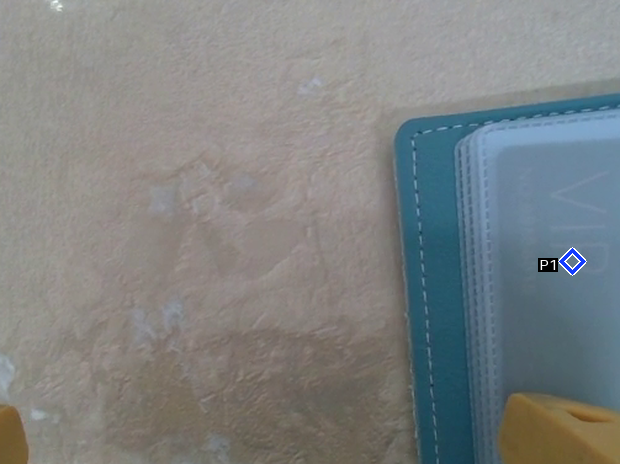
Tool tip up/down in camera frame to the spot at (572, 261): up
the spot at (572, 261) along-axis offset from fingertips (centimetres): 1.5
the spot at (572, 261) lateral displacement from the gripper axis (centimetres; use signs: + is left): -6.3
